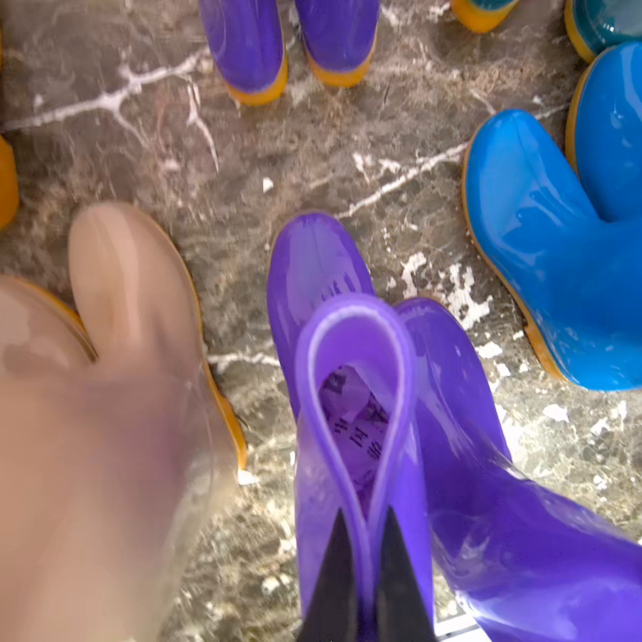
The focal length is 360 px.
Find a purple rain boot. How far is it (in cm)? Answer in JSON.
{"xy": [242, 23], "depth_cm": 22.3}
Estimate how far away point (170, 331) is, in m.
0.26
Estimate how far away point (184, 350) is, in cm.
26.5
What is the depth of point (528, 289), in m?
0.30
